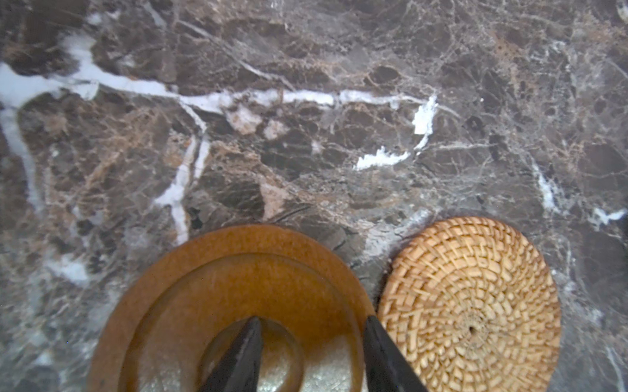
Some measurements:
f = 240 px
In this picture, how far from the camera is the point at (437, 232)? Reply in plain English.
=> In camera coordinates, the point at (437, 232) has a depth of 117 millimeters.
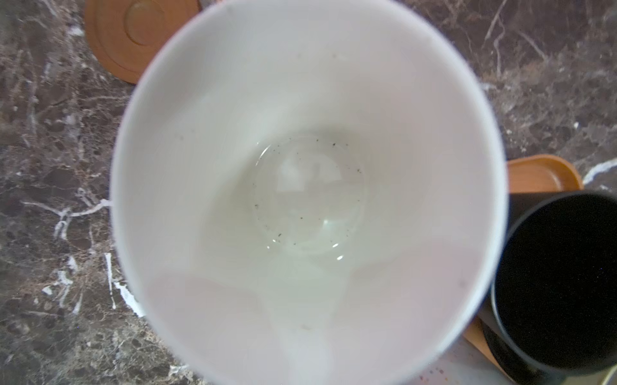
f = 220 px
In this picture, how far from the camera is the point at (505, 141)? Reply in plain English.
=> In camera coordinates, the point at (505, 141) has a depth of 206 millimeters.
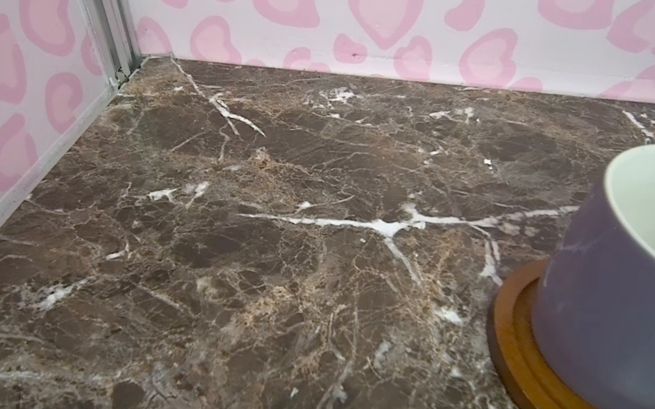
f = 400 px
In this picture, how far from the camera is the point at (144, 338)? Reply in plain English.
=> In camera coordinates, the point at (144, 338) has a depth of 208 millimeters.
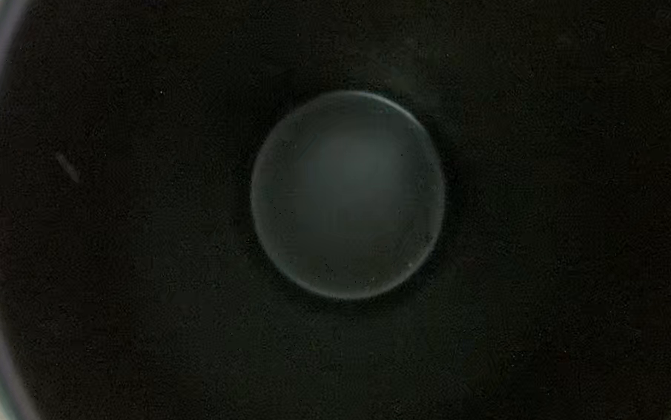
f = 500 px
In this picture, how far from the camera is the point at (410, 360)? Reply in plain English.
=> In camera coordinates, the point at (410, 360) has a depth of 109 millimeters.
